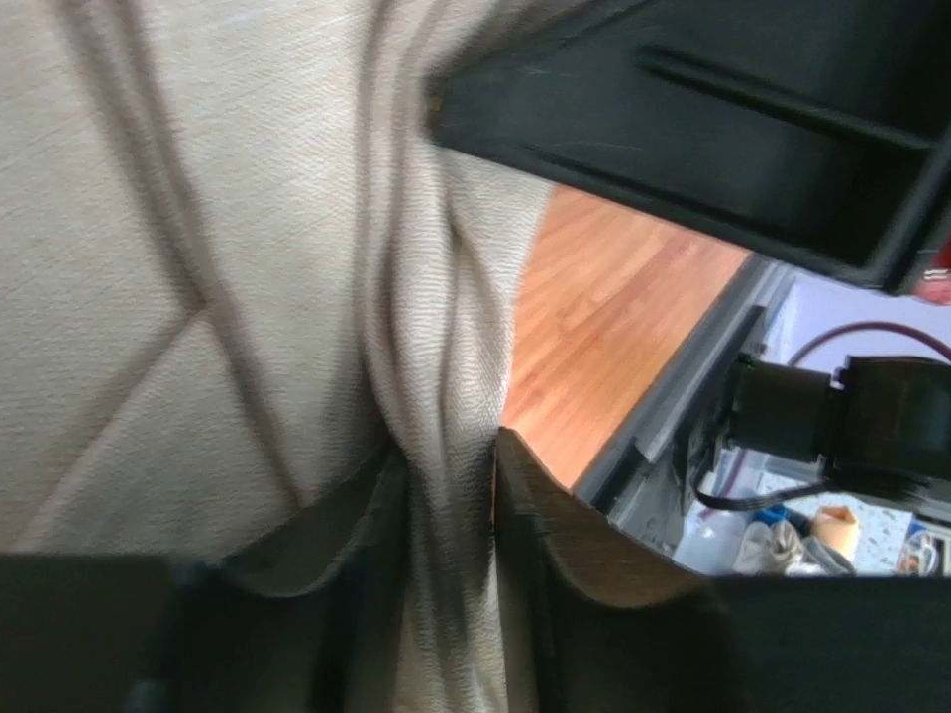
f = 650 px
The left/right gap between the gripper fingers and the napkin at column 36, row 223 measures 2.1 inches left.
The picture puts the napkin at column 36, row 223 at a depth of 3.2 inches.
